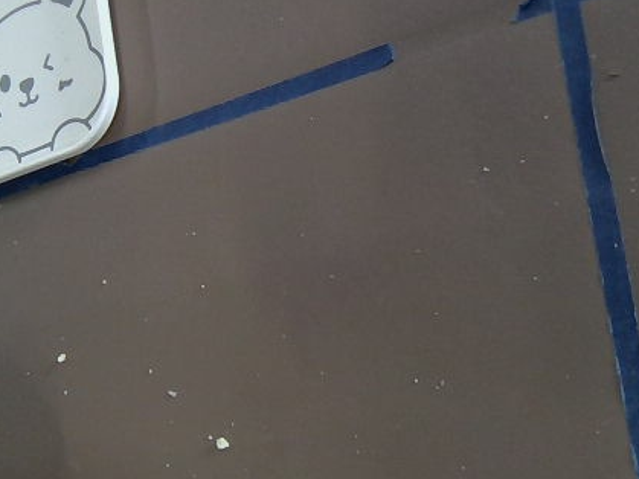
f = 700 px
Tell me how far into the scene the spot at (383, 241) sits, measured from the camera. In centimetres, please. 31.1 cm
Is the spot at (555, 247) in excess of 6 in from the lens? yes
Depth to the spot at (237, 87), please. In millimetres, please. 350 mm
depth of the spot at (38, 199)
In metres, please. 0.406 m
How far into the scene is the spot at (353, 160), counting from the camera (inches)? 12.6 in
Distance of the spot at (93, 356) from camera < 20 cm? no
